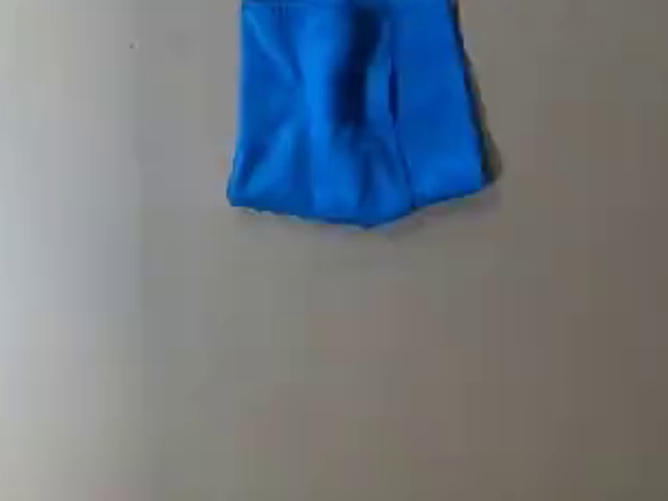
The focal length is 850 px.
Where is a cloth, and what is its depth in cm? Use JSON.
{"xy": [357, 113], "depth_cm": 53.0}
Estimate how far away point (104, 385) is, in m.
0.59
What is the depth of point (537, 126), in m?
0.55
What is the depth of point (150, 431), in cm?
59.9
